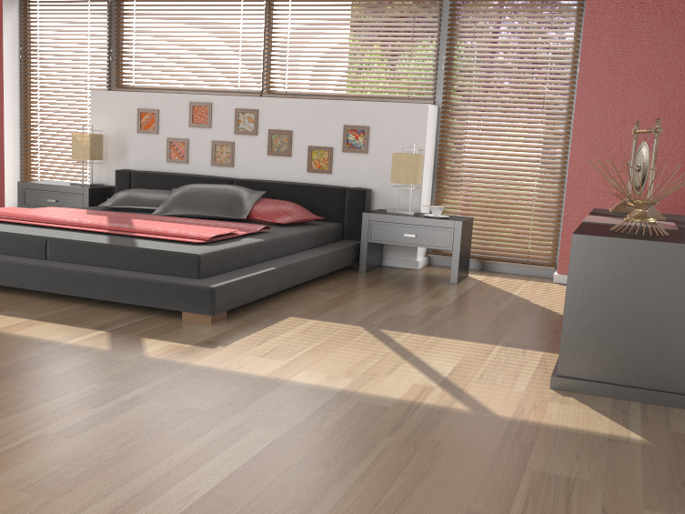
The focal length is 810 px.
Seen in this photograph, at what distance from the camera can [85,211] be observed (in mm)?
5363

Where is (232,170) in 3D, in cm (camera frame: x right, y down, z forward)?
(-87, -68, 640)

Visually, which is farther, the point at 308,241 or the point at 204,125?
the point at 204,125

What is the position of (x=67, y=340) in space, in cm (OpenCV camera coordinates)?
(-116, 35, 340)

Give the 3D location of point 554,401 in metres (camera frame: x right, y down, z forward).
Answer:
(0.78, 0.53, 2.97)

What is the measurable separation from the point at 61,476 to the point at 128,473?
0.17m

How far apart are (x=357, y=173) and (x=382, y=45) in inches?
39.3

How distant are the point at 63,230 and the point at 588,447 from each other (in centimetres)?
321

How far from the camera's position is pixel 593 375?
309 cm

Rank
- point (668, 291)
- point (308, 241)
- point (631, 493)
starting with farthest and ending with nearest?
1. point (308, 241)
2. point (668, 291)
3. point (631, 493)

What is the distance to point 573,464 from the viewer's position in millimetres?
2372

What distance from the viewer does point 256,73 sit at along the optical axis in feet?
21.4

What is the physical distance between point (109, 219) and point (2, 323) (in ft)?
4.25

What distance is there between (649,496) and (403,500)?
0.69 meters

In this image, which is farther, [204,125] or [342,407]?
[204,125]

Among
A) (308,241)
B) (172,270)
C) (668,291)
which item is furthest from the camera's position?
(308,241)

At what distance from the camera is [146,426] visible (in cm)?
247

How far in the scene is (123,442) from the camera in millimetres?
2323

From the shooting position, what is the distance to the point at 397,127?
19.4ft

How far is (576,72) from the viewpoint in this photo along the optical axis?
575 cm

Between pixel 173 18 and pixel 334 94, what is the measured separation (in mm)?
1566

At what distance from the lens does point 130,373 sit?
299 cm
